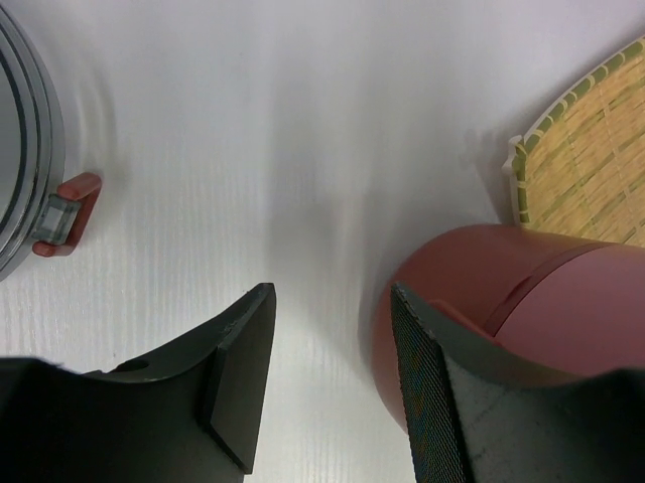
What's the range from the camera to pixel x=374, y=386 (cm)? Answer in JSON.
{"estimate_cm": 25.2}
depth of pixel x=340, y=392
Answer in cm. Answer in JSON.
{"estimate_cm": 24.5}
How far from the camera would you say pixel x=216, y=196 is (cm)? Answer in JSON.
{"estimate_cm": 20.0}
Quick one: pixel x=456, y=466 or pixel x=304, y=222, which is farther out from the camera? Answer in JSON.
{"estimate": "pixel x=304, y=222"}
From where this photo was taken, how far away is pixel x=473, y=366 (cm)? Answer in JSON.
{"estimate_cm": 7.2}
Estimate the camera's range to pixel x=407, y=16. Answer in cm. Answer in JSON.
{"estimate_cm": 21.7}
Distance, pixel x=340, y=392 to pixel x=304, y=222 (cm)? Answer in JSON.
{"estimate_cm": 11.0}
